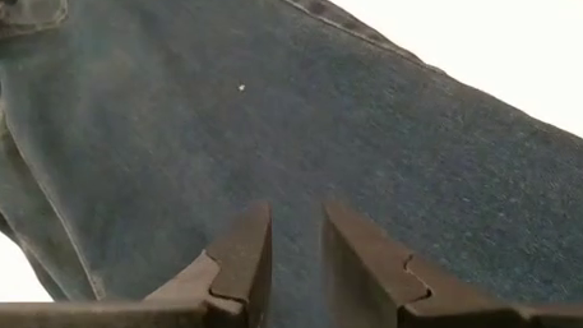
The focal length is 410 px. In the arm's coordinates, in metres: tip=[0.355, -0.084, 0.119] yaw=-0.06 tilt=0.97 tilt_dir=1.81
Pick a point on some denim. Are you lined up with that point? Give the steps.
Denim: pixel (197, 95)
Spot straight below the gripper: (370, 301)
Gap right in the image ≈ -0.084 m
Gap up in the image ≈ 0.124 m
Image right, in the arm's axes = (cos(yaw), sin(yaw)) = (cos(-0.06), sin(-0.06)) = (0.998, -0.060)
Image up, in the arm's axes = (-sin(yaw), cos(yaw)) = (0.060, 0.998)
Move = gap right * image right + gap up * image up = -0.084 * (0.998, -0.060) + 0.124 * (0.060, 0.998) = (-0.076, 0.129) m
Goal = tip + move = (0.355, -0.084) + (-0.076, 0.129) = (0.279, 0.045) m
Distance to move = sqrt((-0.076)^2 + 0.129^2) = 0.150 m
Lined up (within 0.02 m)? 0.150 >= 0.02, so no
